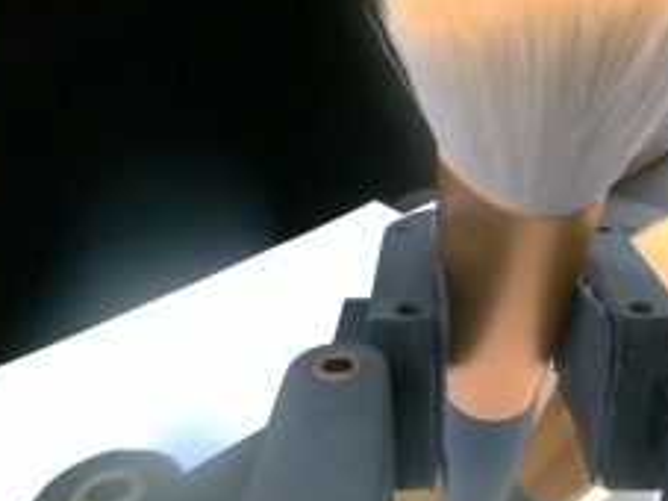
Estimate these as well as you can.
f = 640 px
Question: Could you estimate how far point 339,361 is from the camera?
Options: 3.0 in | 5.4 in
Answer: 3.0 in

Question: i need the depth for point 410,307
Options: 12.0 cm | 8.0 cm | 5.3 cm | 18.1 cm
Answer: 8.0 cm

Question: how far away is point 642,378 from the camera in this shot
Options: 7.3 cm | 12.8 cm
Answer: 7.3 cm

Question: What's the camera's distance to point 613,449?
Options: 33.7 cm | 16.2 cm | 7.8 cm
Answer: 7.8 cm

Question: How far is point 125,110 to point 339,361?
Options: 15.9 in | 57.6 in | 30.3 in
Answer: 30.3 in

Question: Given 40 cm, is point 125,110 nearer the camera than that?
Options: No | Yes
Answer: No

